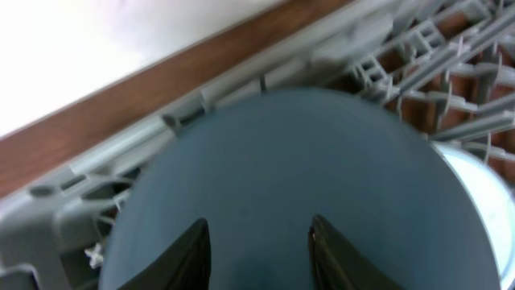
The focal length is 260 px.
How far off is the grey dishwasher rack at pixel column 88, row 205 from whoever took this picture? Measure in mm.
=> approx. 217 mm
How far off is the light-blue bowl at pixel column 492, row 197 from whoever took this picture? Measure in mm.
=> approx. 147 mm
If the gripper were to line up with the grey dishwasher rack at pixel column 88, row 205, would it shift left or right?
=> left
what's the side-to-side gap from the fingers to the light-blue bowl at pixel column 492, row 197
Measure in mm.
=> right: 135 mm
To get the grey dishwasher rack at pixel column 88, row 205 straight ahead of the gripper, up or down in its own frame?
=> down
